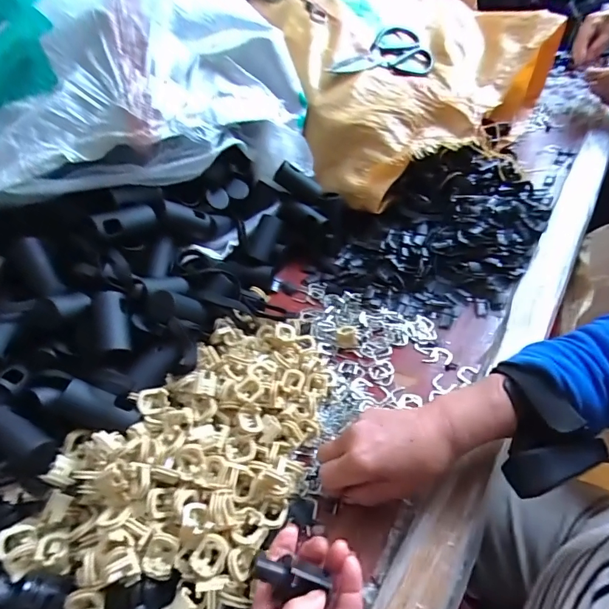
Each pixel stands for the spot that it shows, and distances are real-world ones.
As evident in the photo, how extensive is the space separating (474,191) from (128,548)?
0.571 meters

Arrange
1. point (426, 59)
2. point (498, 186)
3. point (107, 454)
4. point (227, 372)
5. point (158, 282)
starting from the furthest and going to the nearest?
point (426, 59)
point (498, 186)
point (158, 282)
point (227, 372)
point (107, 454)

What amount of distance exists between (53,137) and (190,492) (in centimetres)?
37.3

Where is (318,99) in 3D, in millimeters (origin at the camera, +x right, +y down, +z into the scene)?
(20, -293, 603)

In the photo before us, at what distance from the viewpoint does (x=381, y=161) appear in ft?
1.881

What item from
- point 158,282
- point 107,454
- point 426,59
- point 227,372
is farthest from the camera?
point 426,59

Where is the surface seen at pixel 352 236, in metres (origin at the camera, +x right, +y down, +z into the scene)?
(0.064, -0.091, 0.565)

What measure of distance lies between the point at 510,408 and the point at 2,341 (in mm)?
436

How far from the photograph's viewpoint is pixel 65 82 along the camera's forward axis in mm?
430

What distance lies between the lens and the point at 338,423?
0.400 m

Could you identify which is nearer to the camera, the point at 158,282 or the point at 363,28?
the point at 158,282

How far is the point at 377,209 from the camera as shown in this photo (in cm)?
57.8

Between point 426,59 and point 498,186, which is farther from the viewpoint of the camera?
point 426,59

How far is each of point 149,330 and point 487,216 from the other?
0.440m

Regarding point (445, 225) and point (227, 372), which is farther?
point (445, 225)

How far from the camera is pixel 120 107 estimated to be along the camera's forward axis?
41.2cm

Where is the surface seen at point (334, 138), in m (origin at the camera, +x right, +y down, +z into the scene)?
(0.043, -0.239, 0.608)

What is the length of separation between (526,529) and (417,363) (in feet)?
0.619

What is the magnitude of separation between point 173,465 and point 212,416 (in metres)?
0.053

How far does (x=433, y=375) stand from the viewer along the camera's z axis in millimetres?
432

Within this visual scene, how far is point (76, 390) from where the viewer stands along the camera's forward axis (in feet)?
1.157

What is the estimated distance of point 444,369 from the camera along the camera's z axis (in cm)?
43.6

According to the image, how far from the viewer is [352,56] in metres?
0.638
